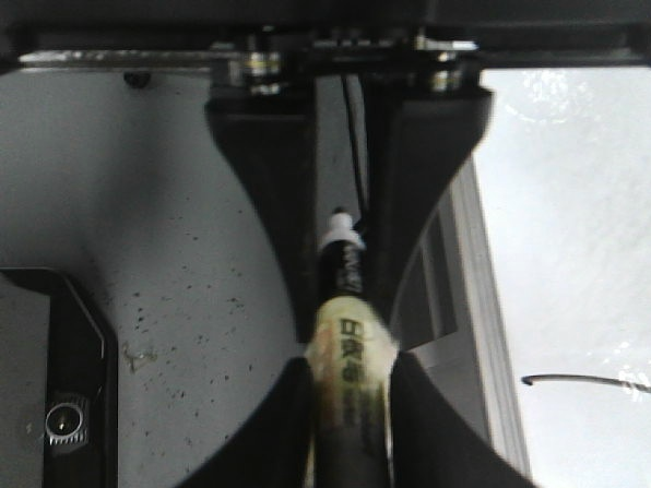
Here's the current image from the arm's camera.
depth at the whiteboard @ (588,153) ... 0.31 metres
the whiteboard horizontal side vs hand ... right
